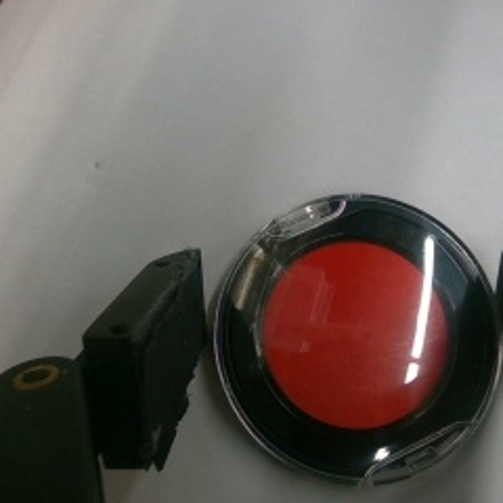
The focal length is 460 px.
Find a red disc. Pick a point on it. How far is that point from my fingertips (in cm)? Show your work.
Where the fingertips would meet: pixel (349, 282), depth ≈ 11.4 cm
Red disc: pixel (355, 338), depth ≈ 10.1 cm
Ahead = object depth - fingertip depth = 10.1 - 11.4 = -1.3 cm
Right of the fingertips ≈ 0.0 cm
Down from the fingertips ≈ 1.2 cm
Straight-line distance = √(ahead² + right² + down²) = √((-1.3)² + 0.0² + 1.2²) = 1.8 cm
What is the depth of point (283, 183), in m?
0.120
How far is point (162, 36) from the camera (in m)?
0.133
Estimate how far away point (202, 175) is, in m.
0.121
